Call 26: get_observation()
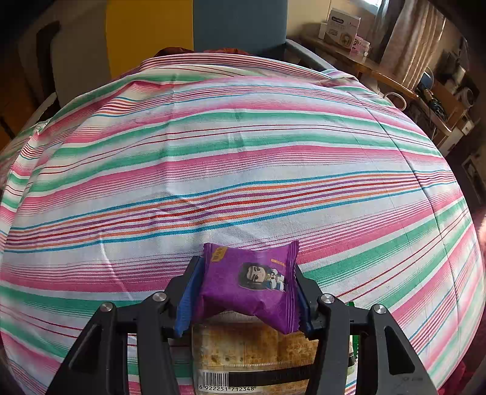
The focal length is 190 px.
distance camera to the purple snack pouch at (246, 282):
8 cm.
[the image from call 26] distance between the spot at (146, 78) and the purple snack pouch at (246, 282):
29 cm.
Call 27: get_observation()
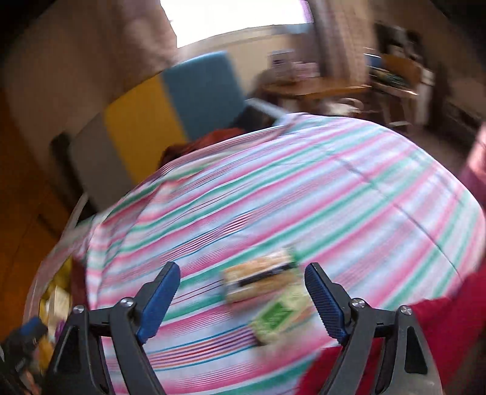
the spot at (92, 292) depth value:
27 cm.
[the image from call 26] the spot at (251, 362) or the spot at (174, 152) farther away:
The spot at (174, 152).
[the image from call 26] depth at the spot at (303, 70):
32 cm.
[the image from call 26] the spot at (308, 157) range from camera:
17 cm.
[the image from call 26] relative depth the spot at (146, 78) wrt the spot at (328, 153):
3 cm.
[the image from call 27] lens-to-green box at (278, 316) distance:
16 cm.
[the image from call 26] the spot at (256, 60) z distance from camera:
28 cm.
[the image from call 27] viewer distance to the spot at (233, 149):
53 cm.
